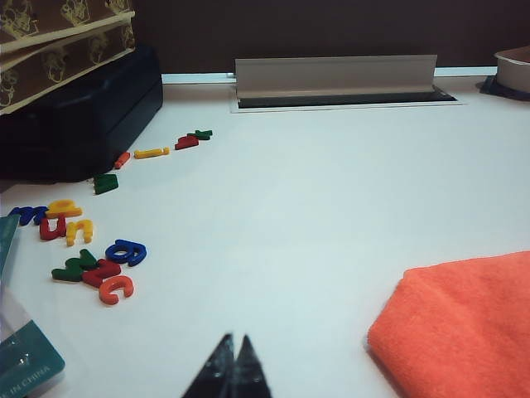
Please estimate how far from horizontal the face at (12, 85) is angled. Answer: 87 deg
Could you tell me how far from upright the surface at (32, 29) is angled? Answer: 0 deg
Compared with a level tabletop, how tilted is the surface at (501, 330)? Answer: 25 deg
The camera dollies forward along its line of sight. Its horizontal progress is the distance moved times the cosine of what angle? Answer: 34 deg
